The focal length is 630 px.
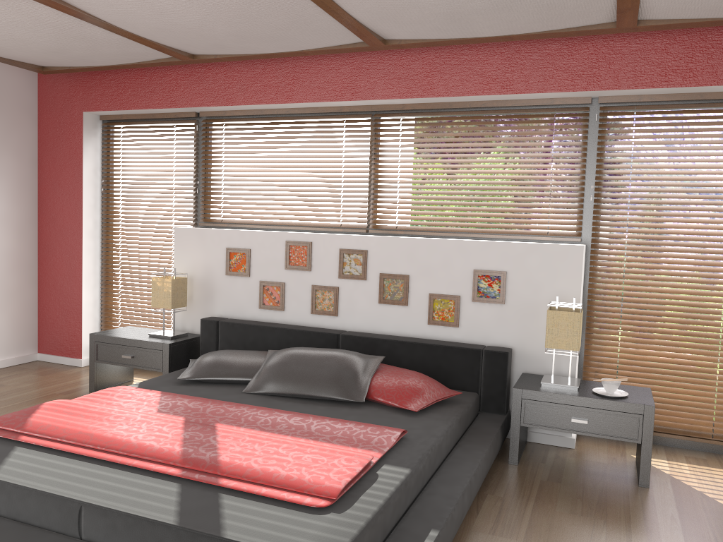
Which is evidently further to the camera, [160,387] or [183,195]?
[183,195]

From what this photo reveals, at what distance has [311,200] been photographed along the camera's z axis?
4559 mm

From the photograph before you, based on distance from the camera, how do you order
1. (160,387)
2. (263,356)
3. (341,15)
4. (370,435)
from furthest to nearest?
1. (263,356)
2. (160,387)
3. (341,15)
4. (370,435)

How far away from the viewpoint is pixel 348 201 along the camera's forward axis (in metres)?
4.46

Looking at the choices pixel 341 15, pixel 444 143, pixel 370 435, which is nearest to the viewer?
pixel 370 435

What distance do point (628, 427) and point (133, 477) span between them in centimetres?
237

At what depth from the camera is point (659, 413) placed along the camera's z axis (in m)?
3.77

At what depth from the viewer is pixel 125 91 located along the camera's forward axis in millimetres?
4917

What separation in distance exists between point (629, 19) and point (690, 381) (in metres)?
2.09

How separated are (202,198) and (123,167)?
0.83 m

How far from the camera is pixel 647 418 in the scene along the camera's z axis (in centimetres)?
314

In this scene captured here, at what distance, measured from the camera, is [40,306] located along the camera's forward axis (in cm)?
538

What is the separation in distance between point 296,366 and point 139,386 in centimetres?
90

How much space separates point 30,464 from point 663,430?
3388 mm

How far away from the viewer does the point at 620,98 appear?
375cm

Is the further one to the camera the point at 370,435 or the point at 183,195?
the point at 183,195

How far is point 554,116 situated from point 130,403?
2966 mm

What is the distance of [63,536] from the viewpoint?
6.92 feet

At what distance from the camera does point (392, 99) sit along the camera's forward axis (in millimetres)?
4109

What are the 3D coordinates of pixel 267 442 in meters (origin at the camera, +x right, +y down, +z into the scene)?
(-0.39, 0.71, 2.58)

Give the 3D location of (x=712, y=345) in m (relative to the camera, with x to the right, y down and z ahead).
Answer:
(2.05, 0.44, 3.67)

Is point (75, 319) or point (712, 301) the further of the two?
point (75, 319)

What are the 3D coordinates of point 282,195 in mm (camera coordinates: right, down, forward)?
(-590, -564, 4652)
